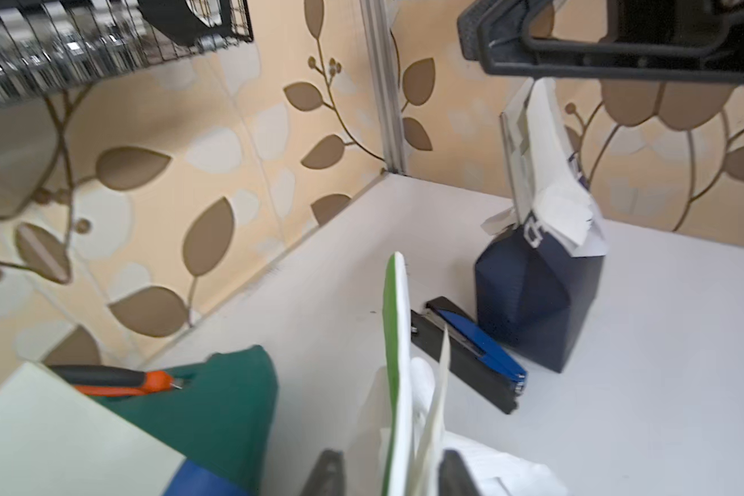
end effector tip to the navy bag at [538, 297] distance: 28.4 cm.
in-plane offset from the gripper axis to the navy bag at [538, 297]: Right: 13.3 cm, then down: 10.1 cm.
